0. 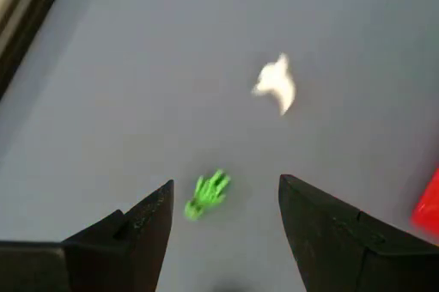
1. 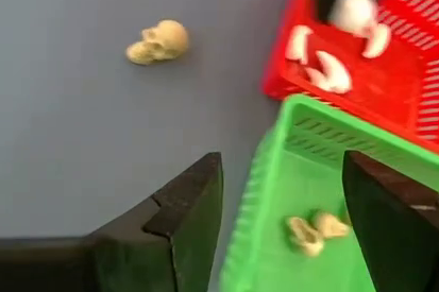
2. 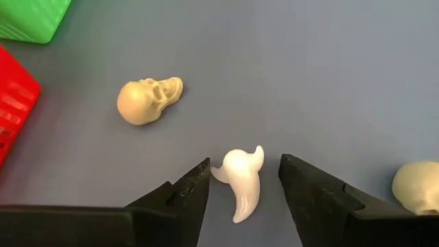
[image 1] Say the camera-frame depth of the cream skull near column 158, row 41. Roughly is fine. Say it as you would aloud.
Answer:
one hundred eighty-six millimetres
